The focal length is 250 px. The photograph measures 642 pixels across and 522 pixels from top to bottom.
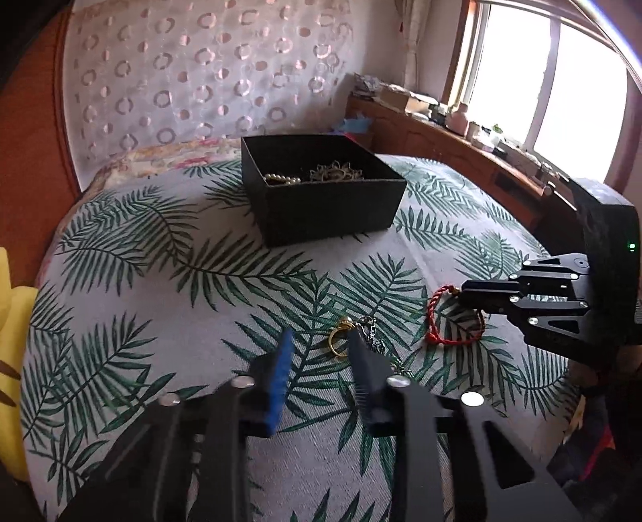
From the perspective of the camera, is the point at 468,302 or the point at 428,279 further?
the point at 428,279

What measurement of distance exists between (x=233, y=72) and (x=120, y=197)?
1842 mm

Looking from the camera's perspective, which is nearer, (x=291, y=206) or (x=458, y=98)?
(x=291, y=206)

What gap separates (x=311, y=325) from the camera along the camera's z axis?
0.15 m

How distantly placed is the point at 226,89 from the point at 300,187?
196.8 cm

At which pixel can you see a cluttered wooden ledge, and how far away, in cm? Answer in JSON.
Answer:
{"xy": [461, 140], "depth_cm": 112.4}

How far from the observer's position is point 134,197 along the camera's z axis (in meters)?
0.23

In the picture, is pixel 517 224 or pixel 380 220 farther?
pixel 517 224

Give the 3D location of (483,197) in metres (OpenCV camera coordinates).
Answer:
(0.304, -0.142, 0.371)

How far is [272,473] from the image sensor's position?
0.09 m

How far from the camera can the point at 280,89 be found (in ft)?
5.17

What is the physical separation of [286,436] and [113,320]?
0.14 meters

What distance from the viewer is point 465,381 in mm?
136

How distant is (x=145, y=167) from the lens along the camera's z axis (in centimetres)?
85.4

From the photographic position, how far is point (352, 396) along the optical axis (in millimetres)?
126

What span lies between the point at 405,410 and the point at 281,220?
15.2cm

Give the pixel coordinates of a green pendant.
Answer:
[399, 369]

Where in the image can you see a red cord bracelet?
[445,321]

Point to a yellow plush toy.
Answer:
(11, 361)

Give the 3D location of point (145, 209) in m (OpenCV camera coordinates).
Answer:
(-0.193, -0.071, 0.216)

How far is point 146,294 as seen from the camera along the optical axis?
14.8cm

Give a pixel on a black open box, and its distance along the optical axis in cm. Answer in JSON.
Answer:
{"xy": [321, 188], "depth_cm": 17.1}

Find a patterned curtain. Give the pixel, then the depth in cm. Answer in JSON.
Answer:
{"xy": [200, 80], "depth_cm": 125.5}
